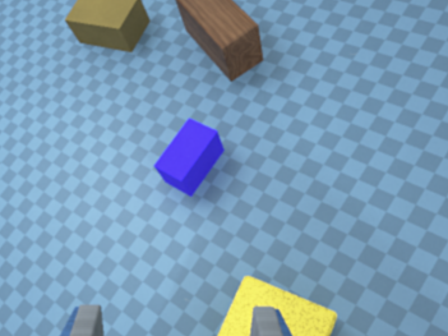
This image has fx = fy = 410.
the block near (189,156) or the block near (220,27) closer to end-of-arm tool:
the block near (189,156)
fingertip offset to the block near (109,19):
left: 6.6 cm, then up: 9.4 cm, then forward: 31.2 cm
finger alignment to the point at (250,69):
right: 6.3 cm, then up: 5.7 cm
the point at (447,205) L-R distance from jaws:
right: 17.8 cm
axial distance tip to the point at (250,69):
25.8 cm
